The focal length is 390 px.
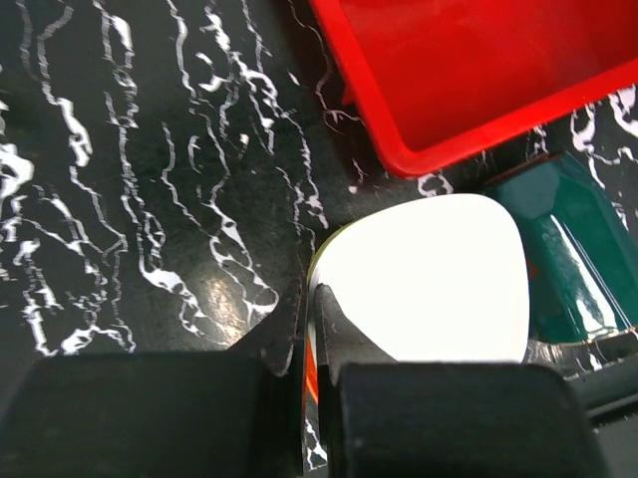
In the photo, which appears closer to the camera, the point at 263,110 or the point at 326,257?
the point at 326,257

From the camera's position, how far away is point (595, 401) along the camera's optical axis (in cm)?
30.7

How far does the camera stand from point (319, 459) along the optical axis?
0.073 meters

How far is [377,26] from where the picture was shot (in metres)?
0.293

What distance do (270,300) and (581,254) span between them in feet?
0.681

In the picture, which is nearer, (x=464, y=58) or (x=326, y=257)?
(x=326, y=257)

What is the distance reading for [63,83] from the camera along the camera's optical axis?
0.942ft

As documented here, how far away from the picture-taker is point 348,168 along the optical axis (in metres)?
0.297

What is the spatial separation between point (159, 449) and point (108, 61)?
33.5cm

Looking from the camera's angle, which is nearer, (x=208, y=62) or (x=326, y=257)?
(x=326, y=257)

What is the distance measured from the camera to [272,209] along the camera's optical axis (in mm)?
295

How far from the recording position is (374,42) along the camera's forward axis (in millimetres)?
293

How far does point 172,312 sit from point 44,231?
0.113 metres

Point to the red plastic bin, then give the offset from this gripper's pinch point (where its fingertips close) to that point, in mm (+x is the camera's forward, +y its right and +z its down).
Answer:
[478, 90], offset (149, 124, -137)

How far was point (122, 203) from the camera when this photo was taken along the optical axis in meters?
0.289

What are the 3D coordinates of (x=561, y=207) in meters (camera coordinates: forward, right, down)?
(0.231, 0.145, -0.021)

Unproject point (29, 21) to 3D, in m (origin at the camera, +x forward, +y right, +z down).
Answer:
(0.286, -0.216, -0.164)

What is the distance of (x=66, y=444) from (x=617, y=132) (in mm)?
392

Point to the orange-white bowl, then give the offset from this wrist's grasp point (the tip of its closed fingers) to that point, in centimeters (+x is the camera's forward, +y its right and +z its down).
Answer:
(429,280), offset (1.9, 4.9, -0.3)
